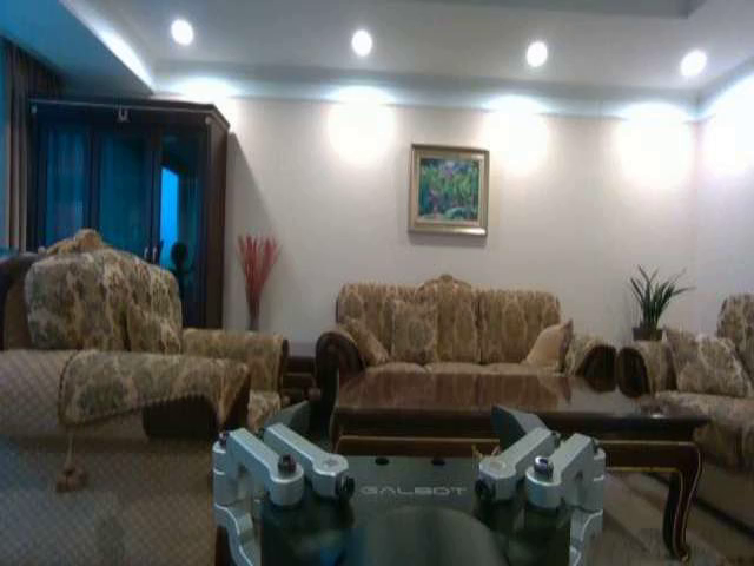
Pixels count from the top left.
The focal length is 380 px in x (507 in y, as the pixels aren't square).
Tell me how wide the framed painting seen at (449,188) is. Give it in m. 0.79 m
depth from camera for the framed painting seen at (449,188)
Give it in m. 3.79 m
